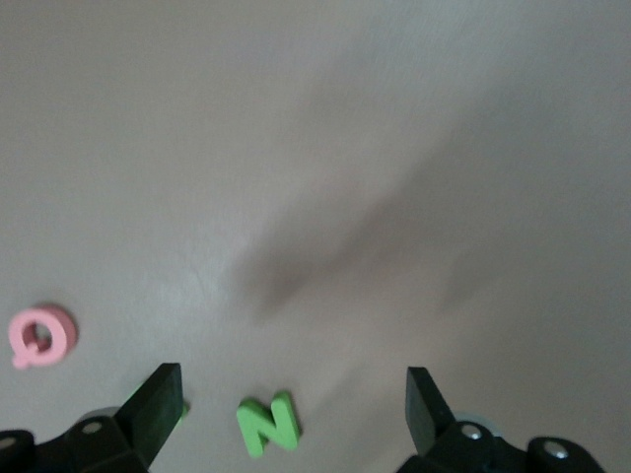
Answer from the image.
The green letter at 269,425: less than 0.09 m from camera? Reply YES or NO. NO
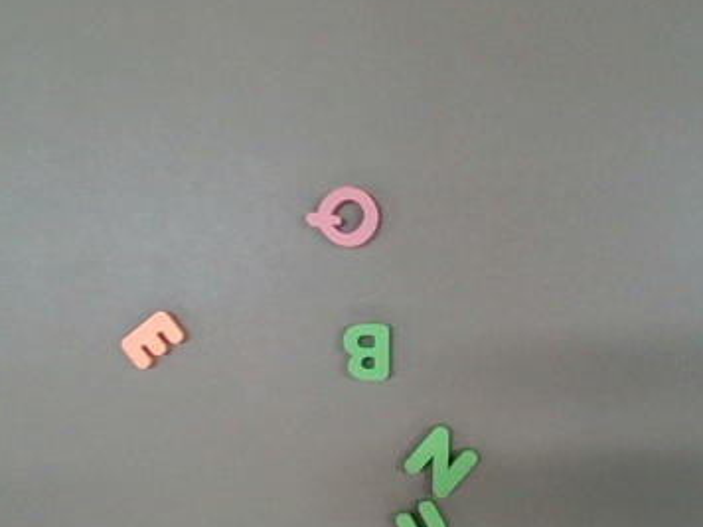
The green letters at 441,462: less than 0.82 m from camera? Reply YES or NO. YES
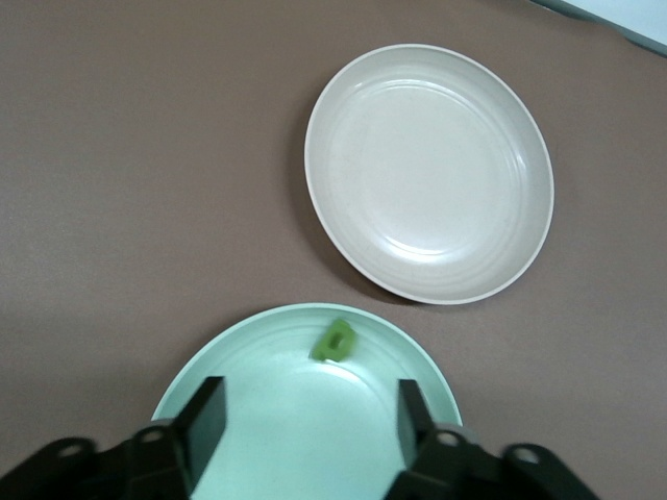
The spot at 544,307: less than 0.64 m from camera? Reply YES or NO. YES
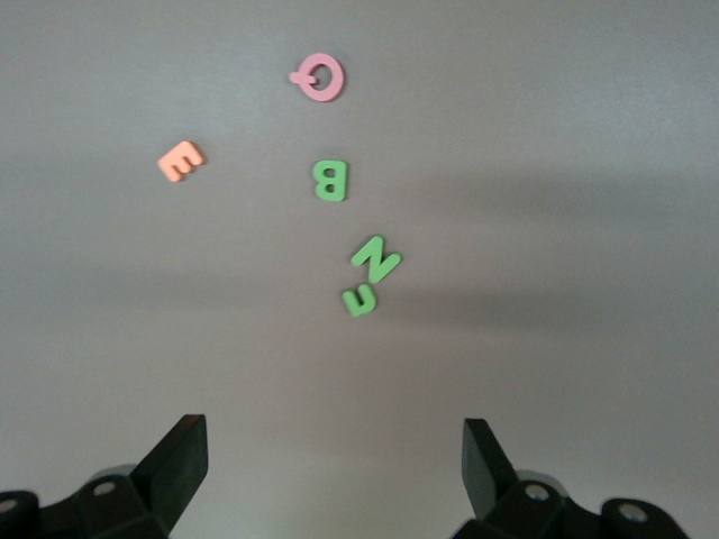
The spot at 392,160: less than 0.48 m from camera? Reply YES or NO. YES
